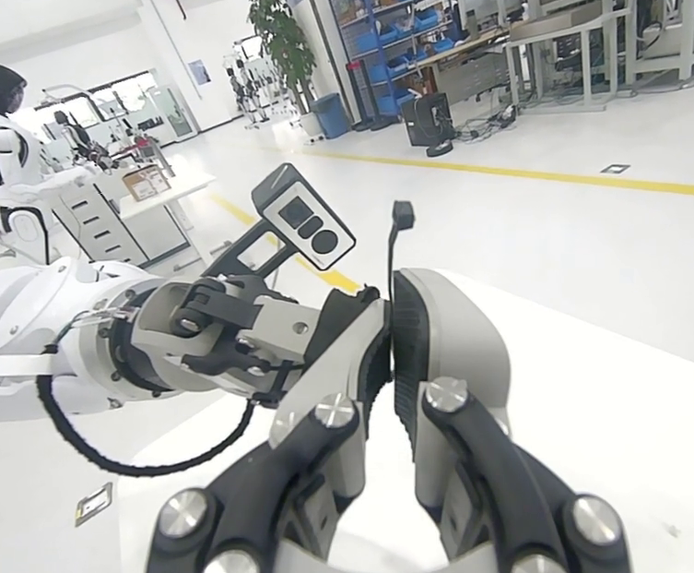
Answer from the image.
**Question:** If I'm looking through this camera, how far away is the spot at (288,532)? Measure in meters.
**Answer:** The spot at (288,532) sits about 0.07 m away.

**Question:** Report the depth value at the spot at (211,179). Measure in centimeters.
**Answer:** Somewhere near 272 cm.

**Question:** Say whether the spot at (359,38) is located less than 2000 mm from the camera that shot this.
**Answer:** no

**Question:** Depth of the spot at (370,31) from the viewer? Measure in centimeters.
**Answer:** It's 440 cm away.

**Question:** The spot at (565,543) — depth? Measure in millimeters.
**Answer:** The spot at (565,543) sits about 62 mm away.

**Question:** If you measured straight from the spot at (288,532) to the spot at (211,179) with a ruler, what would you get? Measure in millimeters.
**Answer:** 2864 mm

